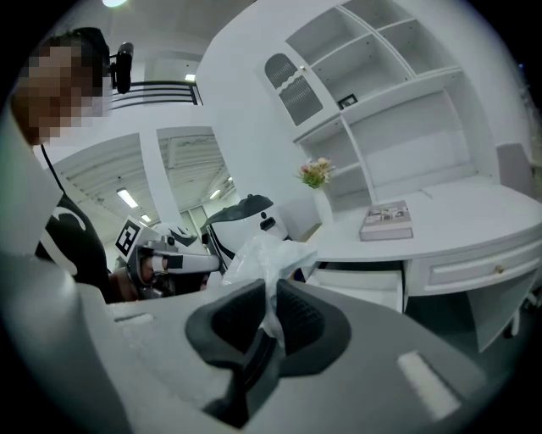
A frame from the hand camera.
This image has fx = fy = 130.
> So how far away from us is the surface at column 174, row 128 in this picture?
about 1.25 m
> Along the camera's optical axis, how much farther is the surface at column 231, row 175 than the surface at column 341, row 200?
about 0.82 m
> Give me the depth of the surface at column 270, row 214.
about 1.00 m
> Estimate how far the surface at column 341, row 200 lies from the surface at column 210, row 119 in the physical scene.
about 2.18 m
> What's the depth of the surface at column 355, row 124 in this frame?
about 0.63 m
